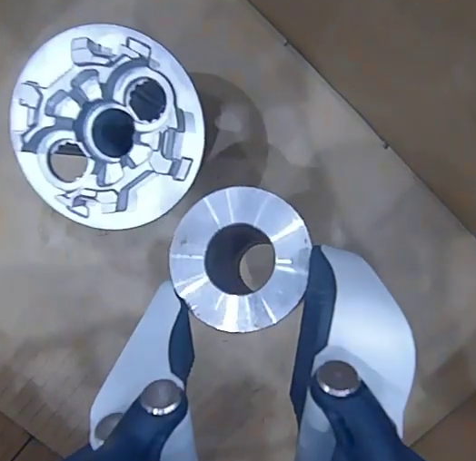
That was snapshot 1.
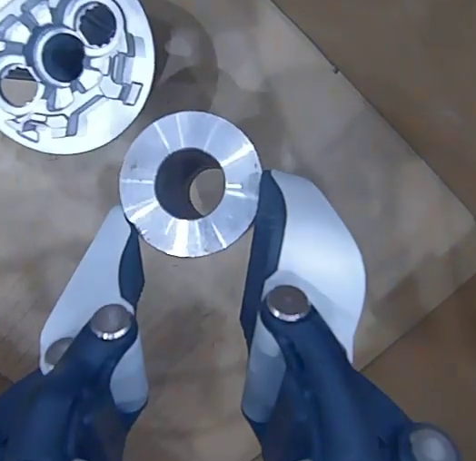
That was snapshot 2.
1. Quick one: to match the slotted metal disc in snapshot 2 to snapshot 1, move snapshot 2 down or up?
Down
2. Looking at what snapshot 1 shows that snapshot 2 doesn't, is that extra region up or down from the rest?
Up
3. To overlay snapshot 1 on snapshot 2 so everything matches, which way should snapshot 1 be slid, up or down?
Up
